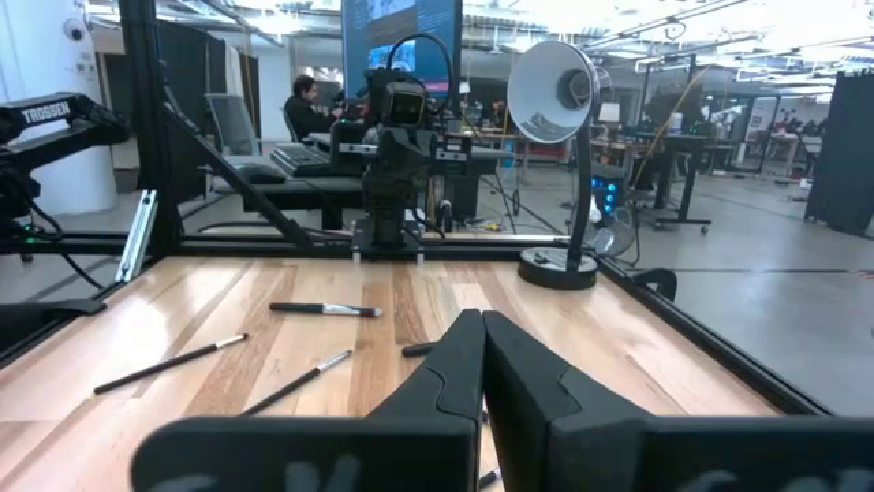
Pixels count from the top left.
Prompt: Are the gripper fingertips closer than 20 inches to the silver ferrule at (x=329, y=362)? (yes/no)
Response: Yes.

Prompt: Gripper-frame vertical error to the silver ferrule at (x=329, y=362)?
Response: 8.2 inches down.

